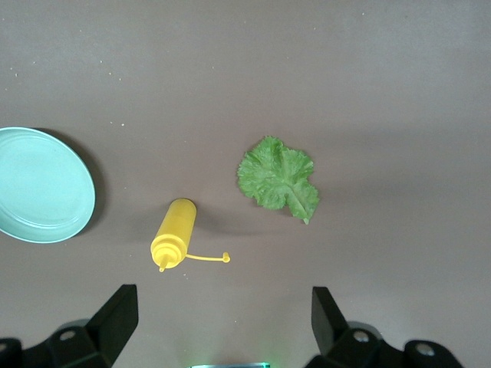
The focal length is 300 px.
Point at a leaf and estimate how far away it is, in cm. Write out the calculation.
Position in the image: (273, 172)
Edge pixels: (243, 159), (318, 196)
Size in the image = √((318 − 243)² + (196 − 159)²) = 84 px
Real size ≈ 14.4 cm
Depth = focal length × real size ÷ size in the image = 300 × 14.4 ÷ 84 = 51.4 cm
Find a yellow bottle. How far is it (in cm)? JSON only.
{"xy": [169, 245], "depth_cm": 37.6}
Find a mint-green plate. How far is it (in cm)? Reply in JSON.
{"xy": [47, 184], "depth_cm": 49.4}
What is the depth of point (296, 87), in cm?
45.8
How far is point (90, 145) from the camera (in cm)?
48.0
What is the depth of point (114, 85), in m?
0.450
